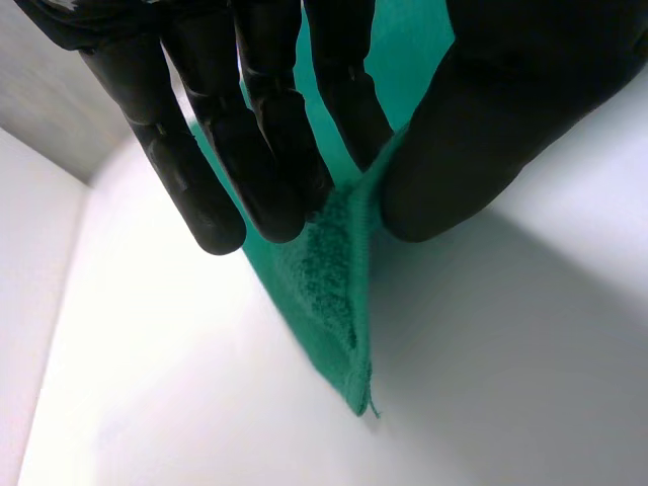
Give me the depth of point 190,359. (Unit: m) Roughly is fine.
0.26 meters or so.

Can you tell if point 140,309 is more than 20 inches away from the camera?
no

